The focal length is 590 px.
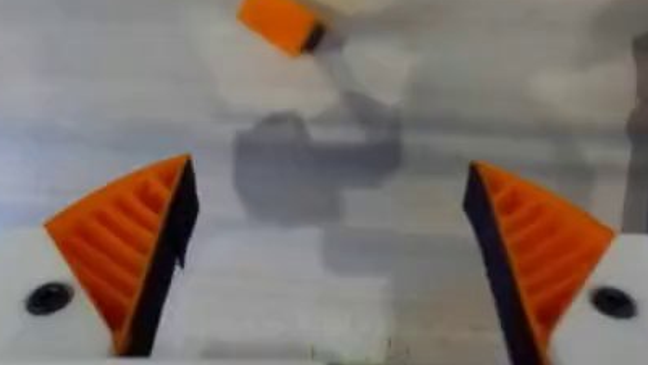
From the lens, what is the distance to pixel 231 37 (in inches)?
12.38

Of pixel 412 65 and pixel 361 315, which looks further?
pixel 361 315

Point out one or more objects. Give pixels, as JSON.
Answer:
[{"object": "small orange block", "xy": [278, 16]}]

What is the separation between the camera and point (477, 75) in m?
0.313

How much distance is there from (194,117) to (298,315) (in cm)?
13.0

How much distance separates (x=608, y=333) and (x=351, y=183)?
22.2 centimetres

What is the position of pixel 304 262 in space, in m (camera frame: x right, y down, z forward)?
(-0.011, 0.045, 0.344)

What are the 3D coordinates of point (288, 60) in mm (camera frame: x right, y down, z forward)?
(-19, -66, 316)

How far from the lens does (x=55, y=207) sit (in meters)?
0.344

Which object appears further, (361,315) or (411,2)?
(361,315)

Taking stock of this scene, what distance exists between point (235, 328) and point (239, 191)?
0.084m

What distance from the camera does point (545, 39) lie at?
30.7cm

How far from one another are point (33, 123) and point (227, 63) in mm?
117

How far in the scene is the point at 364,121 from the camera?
1.057 feet

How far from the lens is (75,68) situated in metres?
0.323

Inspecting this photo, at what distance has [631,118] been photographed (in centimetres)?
31.5

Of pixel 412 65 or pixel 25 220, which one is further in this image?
pixel 25 220

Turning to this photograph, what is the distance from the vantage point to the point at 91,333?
0.371 feet
